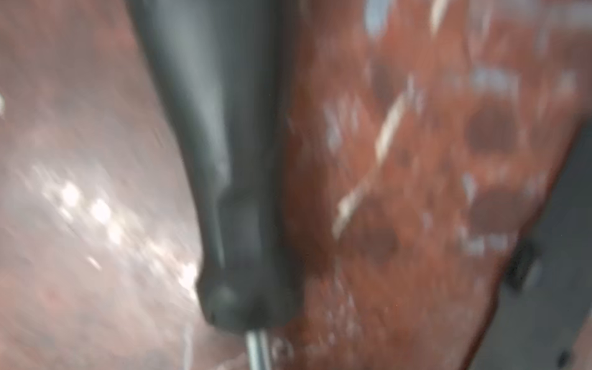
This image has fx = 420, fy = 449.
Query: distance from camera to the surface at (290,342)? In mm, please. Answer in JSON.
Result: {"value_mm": 92}
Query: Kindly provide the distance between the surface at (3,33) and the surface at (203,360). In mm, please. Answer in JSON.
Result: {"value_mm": 76}
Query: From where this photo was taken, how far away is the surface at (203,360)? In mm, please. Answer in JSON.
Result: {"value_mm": 94}
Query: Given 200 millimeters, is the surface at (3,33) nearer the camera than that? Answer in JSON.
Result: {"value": true}
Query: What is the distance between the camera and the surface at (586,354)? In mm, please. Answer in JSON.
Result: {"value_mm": 88}
